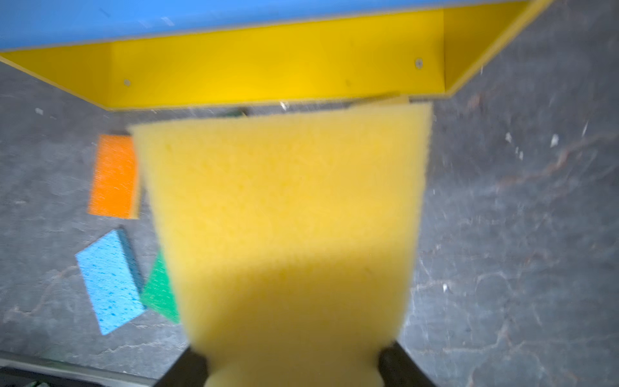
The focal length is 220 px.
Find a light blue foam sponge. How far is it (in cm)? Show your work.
Location: (106, 261)
Edges: (99, 239), (127, 321)
Apparent size = √((127 - 99)² + (321 - 239)²) = 87 px
Real size ≈ 12.2 cm
Depth = focal length × real size / apparent size = 220 × 12.2 / 87 = 30.9 cm
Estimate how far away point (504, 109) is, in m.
0.27
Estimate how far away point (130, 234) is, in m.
0.34
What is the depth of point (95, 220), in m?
0.35
